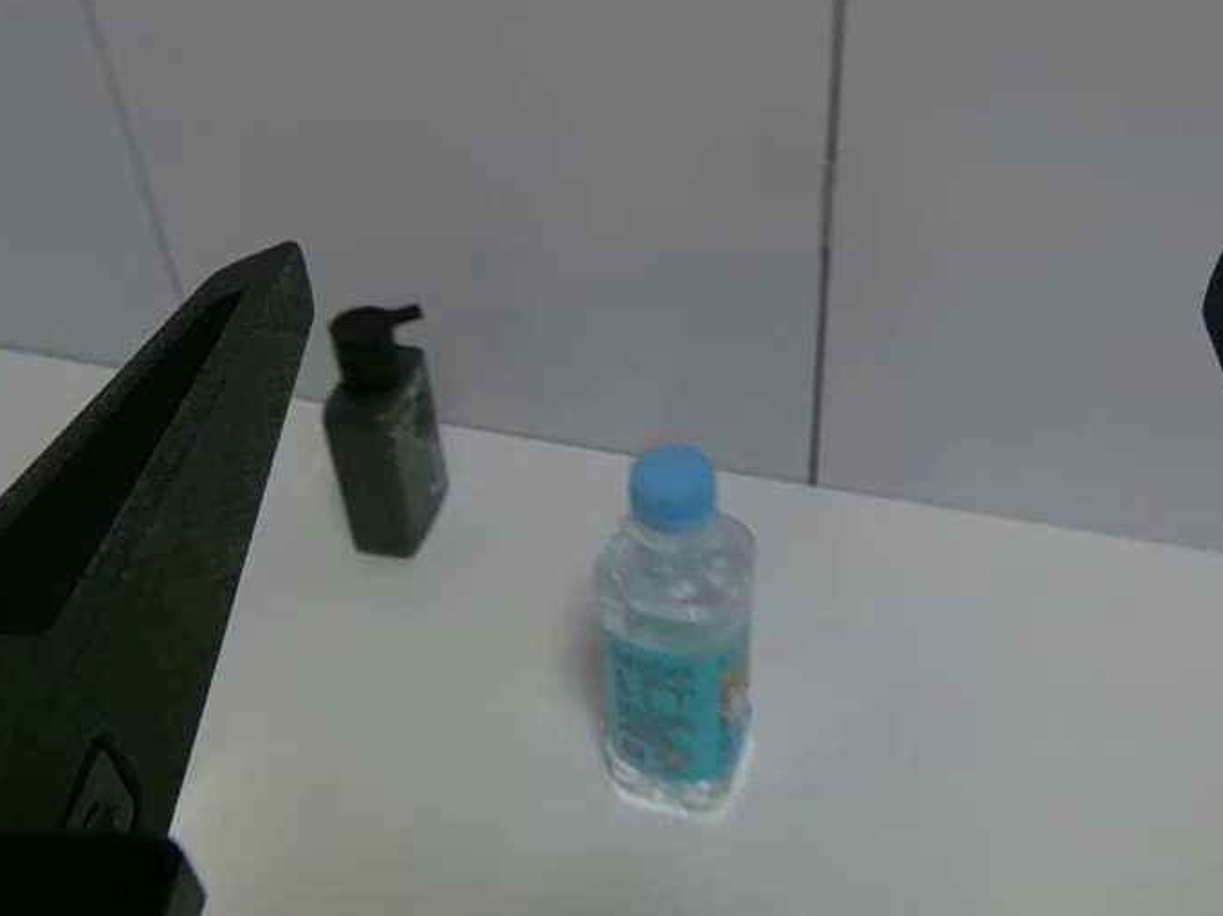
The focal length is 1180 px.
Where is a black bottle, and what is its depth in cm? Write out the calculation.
Position in the image: (383, 433)
Edge pixels: (329, 440), (436, 423)
Span in pixels = √((436 - 329)² + (440 - 423)²) = 108 px
Actual span ≈ 5.9 cm
Depth = focal length × actual span / span in pixels = 1180 × 5.9 / 108 = 64.5 cm
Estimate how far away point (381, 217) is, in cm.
65.0
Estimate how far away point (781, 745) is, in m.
0.545
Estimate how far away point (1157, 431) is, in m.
0.595
